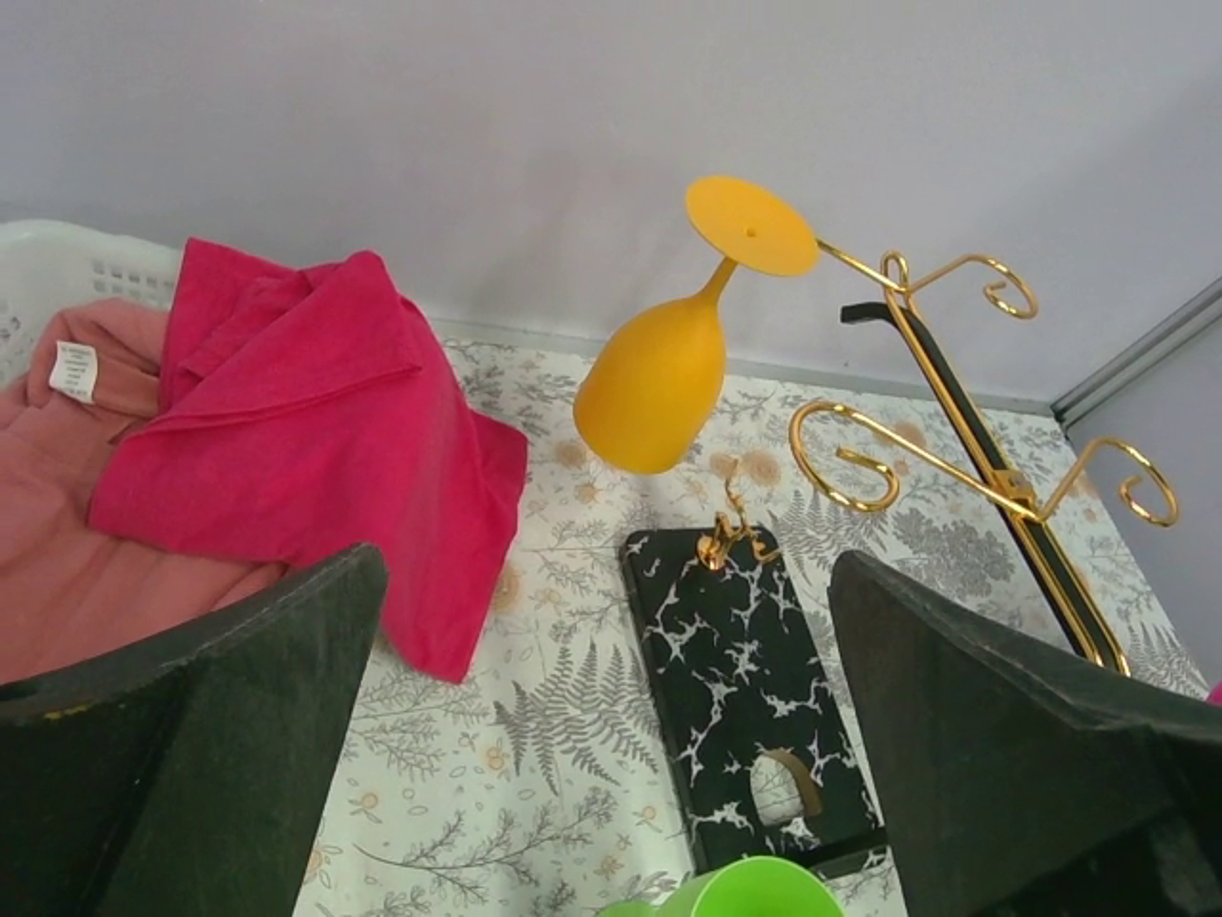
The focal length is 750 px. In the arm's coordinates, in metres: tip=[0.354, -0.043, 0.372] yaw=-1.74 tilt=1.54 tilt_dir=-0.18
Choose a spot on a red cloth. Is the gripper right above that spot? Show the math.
Red cloth: pixel (316, 430)
Going straight down, the gripper lands at: (382, 867)
Gap right in the picture ≈ -0.089 m
Gap up in the picture ≈ 0.205 m
Picture right, in the arm's axes = (cos(yaw), sin(yaw)) = (cos(-1.74), sin(-1.74)) = (-0.168, -0.986)
Picture up, in the arm's axes = (-sin(yaw), cos(yaw)) = (0.986, -0.168)
Move = gap right × picture right + gap up × picture up = -0.089 × (-0.168, -0.986) + 0.205 × (0.986, -0.168) = (0.217, 0.053) m
New position = tip + move = (0.354, -0.043) + (0.217, 0.053) = (0.571, 0.010) m
Distance to move = √(0.217² + 0.053²) = 0.223 m
Lined up (within 0.02 m)? 0.223 ≥ 0.02, so no
